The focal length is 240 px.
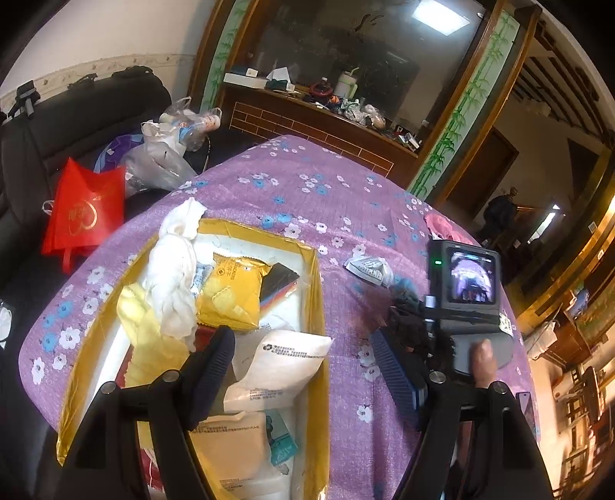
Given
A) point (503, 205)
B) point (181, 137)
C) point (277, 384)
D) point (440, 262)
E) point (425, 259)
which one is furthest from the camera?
point (503, 205)

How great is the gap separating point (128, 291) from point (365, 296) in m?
0.30

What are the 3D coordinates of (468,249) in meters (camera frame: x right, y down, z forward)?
(0.162, -0.016, 0.191)

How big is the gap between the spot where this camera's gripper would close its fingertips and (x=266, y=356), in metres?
0.03

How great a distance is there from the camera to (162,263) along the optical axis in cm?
17.0

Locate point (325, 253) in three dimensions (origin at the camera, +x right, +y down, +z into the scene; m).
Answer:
(0.033, -0.018, 0.362)

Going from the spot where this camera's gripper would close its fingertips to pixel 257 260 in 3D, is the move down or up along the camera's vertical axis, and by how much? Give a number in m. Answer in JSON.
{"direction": "up", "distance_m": 0.039}

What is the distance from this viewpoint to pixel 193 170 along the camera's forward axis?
2.989ft

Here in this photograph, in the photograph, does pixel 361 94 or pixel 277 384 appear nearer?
pixel 277 384

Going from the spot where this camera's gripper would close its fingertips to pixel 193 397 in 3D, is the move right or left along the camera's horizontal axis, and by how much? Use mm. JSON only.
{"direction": "left", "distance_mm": 37}

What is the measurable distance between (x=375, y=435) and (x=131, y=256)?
0.34 meters

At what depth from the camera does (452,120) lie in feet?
3.34

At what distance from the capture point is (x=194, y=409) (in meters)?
0.06

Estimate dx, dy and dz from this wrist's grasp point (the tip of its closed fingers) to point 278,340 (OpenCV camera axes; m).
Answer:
(-0.015, 0.013, 0.013)

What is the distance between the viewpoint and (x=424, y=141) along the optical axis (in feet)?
3.53

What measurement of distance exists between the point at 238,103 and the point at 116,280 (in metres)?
1.35

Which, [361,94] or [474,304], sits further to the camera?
[361,94]

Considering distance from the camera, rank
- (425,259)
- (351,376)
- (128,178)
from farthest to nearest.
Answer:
(128,178), (425,259), (351,376)

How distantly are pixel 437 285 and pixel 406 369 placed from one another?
0.442 ft

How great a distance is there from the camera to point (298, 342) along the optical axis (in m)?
0.15

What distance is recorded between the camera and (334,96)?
1.06 meters

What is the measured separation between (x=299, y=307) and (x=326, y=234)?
141 millimetres

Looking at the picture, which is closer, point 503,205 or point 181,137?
point 181,137

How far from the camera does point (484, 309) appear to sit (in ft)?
0.58

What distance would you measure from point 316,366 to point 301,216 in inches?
11.51

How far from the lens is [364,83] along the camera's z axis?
1.05 metres

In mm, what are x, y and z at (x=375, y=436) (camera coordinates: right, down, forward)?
(74, 178, 190)
